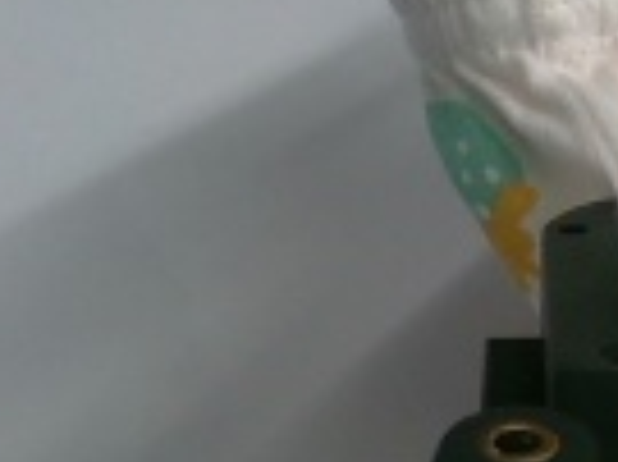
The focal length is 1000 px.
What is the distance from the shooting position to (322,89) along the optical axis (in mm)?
241

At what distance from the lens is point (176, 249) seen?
202mm

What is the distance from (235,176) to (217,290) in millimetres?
30

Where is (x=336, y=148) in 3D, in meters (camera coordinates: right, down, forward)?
(0.007, -0.018, 0.228)

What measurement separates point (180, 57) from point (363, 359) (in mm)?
87

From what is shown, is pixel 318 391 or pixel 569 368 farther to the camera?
pixel 318 391

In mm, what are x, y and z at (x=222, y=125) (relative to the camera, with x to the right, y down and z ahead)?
(-17, -23, 226)

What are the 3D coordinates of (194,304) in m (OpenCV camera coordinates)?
(-0.020, 0.013, 0.194)

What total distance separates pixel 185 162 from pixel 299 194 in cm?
2.4

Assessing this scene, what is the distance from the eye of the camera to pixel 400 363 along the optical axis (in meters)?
0.192

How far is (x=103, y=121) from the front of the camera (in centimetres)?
22.0

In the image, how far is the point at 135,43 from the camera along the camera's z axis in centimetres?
23.8

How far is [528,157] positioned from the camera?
0.376ft

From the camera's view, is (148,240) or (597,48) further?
(148,240)

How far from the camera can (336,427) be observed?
18.1cm

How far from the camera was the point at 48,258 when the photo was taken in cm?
19.5

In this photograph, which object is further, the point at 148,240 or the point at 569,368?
the point at 148,240

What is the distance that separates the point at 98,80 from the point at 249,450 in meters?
0.093

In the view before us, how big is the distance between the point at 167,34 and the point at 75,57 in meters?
0.022

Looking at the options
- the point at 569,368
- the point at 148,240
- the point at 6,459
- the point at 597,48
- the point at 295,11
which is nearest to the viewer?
the point at 569,368

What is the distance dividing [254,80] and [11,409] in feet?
0.315

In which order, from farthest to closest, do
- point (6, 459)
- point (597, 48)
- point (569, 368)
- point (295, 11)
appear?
point (295, 11)
point (6, 459)
point (597, 48)
point (569, 368)

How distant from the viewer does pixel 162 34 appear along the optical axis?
241mm
